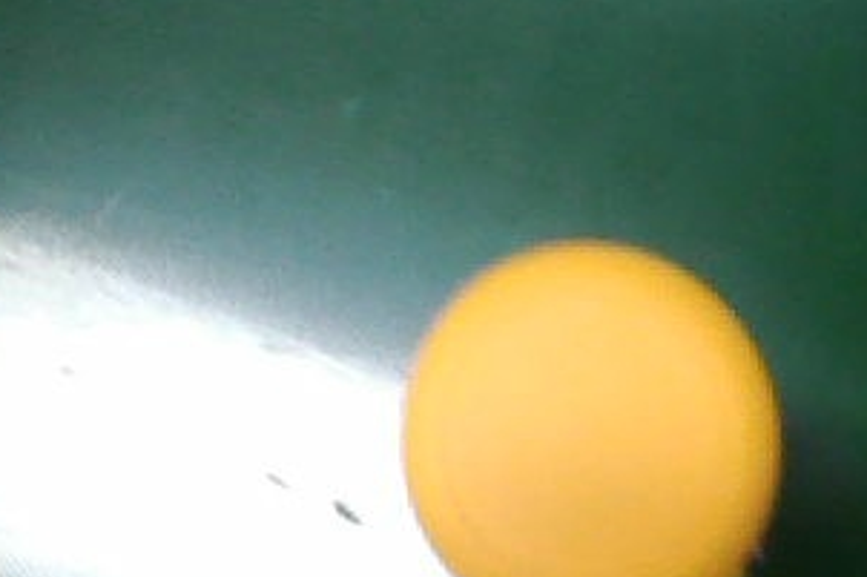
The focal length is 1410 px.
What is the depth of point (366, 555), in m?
0.213
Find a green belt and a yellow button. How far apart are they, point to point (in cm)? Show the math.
Green belt: pixel (33, 101), depth: about 21.8 cm
Yellow button: pixel (589, 437), depth: about 12.1 cm
Offset in the image plane: about 10.2 cm
Depth offset = 21.8 - 12.1 = 9.7 cm
Distance = sqrt(offset in the image plane^2 + depth offset^2) = sqrt(10.2^2 + 9.7^2) = 14.1 cm
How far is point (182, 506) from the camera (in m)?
0.214
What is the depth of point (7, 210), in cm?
21.7
